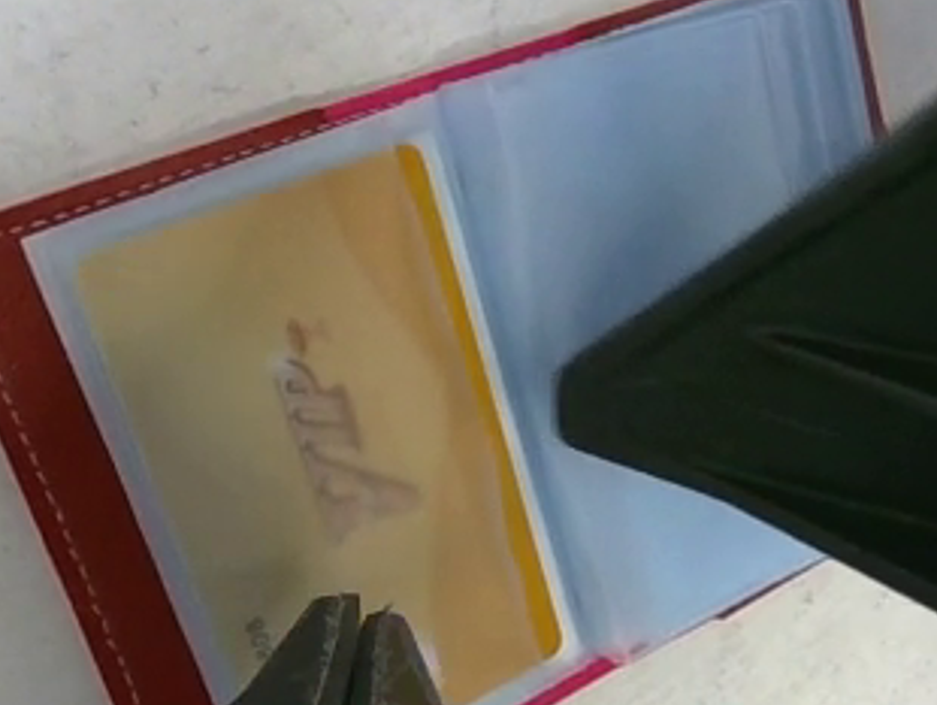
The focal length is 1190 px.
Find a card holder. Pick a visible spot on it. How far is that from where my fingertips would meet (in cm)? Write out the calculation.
Where the fingertips would meet: pixel (358, 635), depth ≈ 14.9 cm
Card holder: pixel (267, 355), depth ≈ 16.7 cm
Ahead = object depth − fingertip depth = 16.7 − 14.9 = 1.8 cm
Right of the fingertips ≈ -1.3 cm
Down from the fingertips ≈ -3.7 cm
Total distance = √(ahead² + right² + down²) = √(1.8² + (-1.3)² + (-3.7)²) = 4.3 cm
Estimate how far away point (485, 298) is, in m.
0.179
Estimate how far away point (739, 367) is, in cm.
14.7
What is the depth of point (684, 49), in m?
0.188
